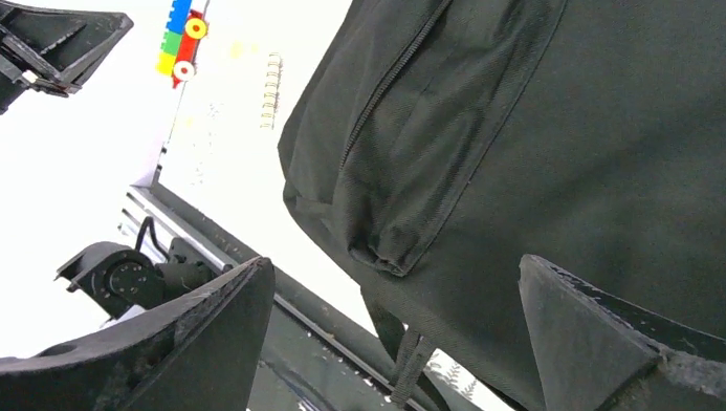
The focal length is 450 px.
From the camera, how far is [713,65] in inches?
7.30

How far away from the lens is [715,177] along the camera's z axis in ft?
0.59

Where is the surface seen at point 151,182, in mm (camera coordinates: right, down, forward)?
(-358, -38, 799)

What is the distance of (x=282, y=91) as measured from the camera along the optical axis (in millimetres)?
549

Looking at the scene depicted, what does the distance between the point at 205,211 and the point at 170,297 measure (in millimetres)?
137

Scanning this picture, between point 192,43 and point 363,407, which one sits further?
point 192,43

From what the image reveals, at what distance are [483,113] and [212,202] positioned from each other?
0.47 m

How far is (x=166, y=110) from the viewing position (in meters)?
0.76

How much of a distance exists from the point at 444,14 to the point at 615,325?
0.711 feet

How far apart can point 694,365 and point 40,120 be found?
2.728 feet

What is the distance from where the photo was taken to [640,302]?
0.626ft

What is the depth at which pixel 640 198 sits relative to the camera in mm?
196

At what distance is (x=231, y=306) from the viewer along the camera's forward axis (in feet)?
0.37

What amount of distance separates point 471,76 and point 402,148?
0.05 m

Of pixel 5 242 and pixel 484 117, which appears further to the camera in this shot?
pixel 5 242

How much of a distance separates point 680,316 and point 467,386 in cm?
19.8

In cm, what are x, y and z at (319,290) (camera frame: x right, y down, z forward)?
(-4.4, 8.7, 46.8)

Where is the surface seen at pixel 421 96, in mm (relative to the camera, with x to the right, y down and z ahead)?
(32, -59, 245)

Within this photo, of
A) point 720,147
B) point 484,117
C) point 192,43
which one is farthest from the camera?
point 192,43

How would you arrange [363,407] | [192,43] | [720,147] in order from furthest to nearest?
1. [192,43]
2. [363,407]
3. [720,147]

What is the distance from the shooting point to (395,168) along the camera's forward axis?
251mm

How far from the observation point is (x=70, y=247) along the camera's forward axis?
2.566ft

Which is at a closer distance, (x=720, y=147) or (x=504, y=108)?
(x=720, y=147)
